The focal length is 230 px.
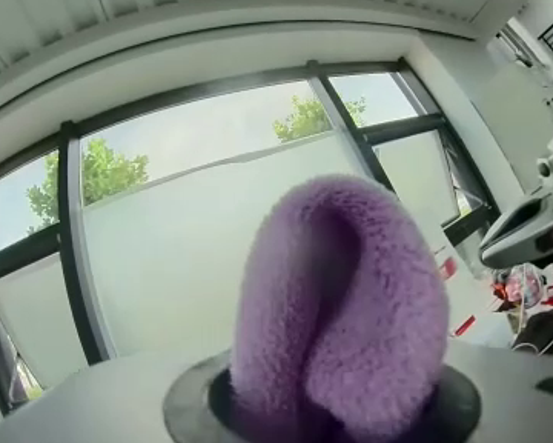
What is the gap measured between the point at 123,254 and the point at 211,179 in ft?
1.14

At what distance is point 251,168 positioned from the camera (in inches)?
27.84

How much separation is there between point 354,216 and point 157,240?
70.7 cm

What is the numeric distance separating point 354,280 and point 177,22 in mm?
799

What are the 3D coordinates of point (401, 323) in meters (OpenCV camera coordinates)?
(0.038, 0.033, 0.063)

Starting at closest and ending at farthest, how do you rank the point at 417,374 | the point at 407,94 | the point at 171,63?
1. the point at 417,374
2. the point at 171,63
3. the point at 407,94

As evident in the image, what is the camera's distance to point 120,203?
66.5 centimetres

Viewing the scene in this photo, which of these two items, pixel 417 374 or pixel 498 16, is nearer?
pixel 417 374

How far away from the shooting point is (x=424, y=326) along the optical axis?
61mm

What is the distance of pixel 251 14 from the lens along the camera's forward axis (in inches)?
21.67

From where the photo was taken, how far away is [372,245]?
6.6cm

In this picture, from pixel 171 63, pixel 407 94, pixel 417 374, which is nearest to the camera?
pixel 417 374

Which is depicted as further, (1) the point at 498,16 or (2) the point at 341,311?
(1) the point at 498,16

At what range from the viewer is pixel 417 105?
0.78 m

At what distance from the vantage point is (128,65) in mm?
556

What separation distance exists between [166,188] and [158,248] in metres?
0.18

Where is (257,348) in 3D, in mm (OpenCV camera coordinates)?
(-7, 42, 74)

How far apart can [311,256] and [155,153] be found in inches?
31.00

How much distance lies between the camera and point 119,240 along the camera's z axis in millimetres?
652

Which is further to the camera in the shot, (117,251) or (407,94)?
(407,94)

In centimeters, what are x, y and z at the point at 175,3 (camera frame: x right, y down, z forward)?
(-32.8, -62.7, 50.6)

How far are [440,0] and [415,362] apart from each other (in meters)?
1.37

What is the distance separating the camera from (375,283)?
0.217 ft
